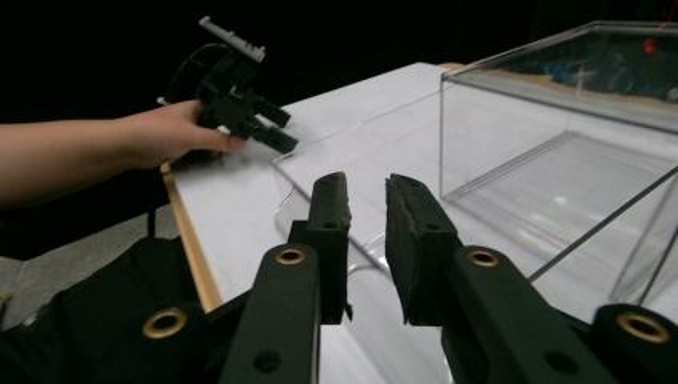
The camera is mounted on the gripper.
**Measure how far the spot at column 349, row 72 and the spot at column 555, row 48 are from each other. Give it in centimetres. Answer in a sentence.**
From the spot at column 349, row 72 to the spot at column 555, row 48 it is 120.6 cm.

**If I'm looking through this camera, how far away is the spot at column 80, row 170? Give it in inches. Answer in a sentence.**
Along the camera's viewing axis, the spot at column 80, row 170 is 14.5 in out.

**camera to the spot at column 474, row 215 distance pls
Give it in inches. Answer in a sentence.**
From where the picture was taken, the spot at column 474, row 215 is about 11.5 in away.

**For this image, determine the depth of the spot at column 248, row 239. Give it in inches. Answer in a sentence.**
The spot at column 248, row 239 is at a depth of 12.2 in.

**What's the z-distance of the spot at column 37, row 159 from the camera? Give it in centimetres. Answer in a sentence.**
The distance from the camera to the spot at column 37, row 159 is 34.9 cm.

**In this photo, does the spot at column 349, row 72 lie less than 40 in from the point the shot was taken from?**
nope

